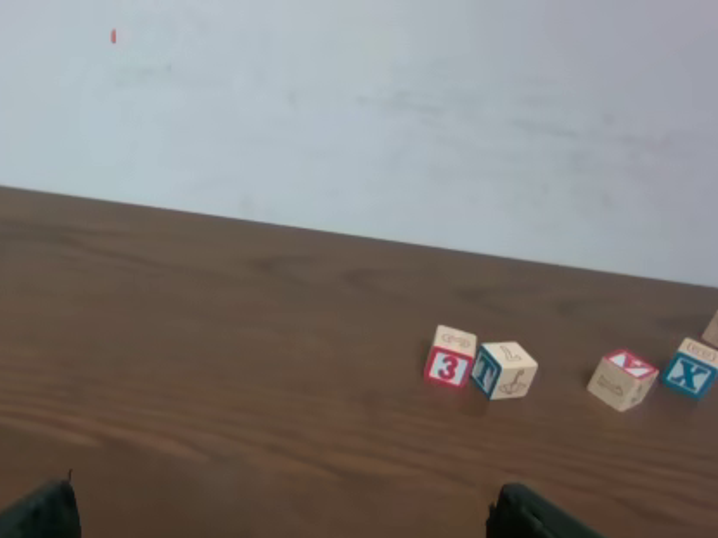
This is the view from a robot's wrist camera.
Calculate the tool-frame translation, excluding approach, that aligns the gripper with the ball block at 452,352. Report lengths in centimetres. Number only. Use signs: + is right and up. (+11.6, -12.4)
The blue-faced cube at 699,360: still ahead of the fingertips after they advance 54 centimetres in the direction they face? no
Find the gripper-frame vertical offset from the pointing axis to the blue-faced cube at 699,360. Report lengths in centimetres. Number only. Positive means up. -14.4
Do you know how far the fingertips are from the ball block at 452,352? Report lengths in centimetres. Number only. 31.7
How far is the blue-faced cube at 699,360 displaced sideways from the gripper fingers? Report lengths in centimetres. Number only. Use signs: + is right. +31.0
